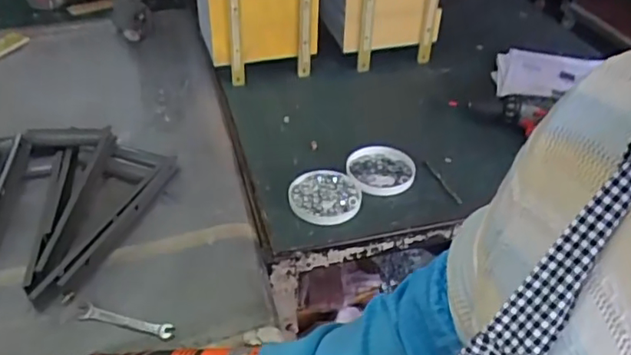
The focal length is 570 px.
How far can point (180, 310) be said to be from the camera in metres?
0.670

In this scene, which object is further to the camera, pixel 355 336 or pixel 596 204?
pixel 355 336

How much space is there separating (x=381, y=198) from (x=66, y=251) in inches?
17.27

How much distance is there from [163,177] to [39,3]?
43.19 inches

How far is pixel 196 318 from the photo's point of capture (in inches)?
26.46

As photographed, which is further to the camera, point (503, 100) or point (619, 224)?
point (503, 100)

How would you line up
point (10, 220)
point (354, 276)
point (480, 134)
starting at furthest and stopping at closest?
point (354, 276)
point (480, 134)
point (10, 220)

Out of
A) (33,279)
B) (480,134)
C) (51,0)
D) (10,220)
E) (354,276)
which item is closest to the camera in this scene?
(33,279)

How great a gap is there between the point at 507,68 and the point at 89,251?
2.829 feet

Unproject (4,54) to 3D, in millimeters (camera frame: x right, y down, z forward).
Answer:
(-771, -305, 1424)

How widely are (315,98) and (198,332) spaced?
594mm

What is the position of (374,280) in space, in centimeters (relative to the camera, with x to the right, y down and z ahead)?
(11.8, 20.5, 114.3)

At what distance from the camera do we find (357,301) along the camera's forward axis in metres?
1.148

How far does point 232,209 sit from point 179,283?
16.7 cm

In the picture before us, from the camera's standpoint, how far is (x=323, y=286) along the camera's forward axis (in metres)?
1.118

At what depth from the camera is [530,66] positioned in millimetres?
1195

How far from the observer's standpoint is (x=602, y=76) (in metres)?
0.271

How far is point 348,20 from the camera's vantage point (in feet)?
3.726

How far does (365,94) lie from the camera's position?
1137 millimetres

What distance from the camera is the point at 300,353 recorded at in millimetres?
451

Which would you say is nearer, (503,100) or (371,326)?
(371,326)

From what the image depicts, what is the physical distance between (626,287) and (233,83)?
1076mm

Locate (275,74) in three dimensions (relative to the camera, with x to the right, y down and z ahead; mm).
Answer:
(-85, -219, 1228)
